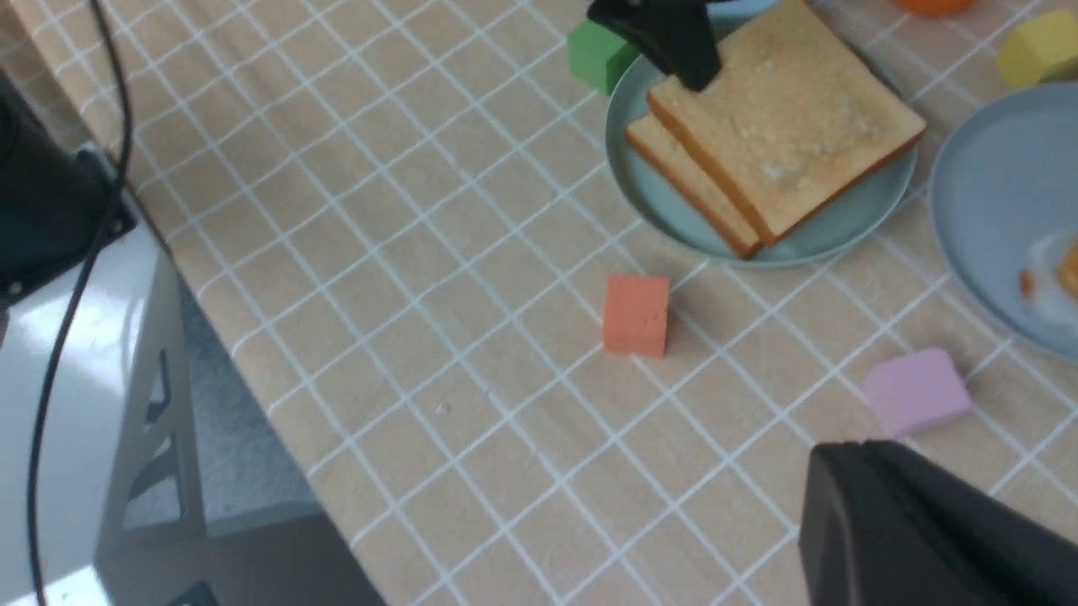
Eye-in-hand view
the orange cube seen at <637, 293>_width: 3.4 centimeters
